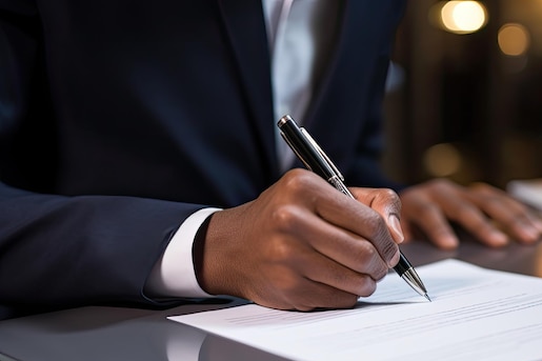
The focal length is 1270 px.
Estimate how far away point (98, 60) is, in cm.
86.1
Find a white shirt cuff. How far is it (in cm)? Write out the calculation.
Position in the image: (179, 263)
Edges: (165, 297), (202, 208)
Apparent span = sqrt((202 - 165)**2 + (297 - 208)**2) = 96 px
True span ~ 5.6 cm
Distance = focal length * true span / apparent span = 1270 * 5.6 / 96 = 74.1 cm
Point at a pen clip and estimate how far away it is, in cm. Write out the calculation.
Position in the image: (321, 154)
Edges: (300, 127), (343, 180)
Apparent span = sqrt((343 - 300)**2 + (180 - 127)**2) = 68 px
True span ~ 4.1 cm
Distance = focal length * true span / apparent span = 1270 * 4.1 / 68 = 76.6 cm
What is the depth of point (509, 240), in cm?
100.3
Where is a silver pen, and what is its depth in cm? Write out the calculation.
Position in the image: (336, 180)
Edges: (281, 119), (428, 300)
Apparent span = sqrt((428 - 281)**2 + (300 - 119)**2) = 233 px
True span ~ 13.8 cm
Distance = focal length * true span / apparent span = 1270 * 13.8 / 233 = 75.2 cm
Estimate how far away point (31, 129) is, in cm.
88.1
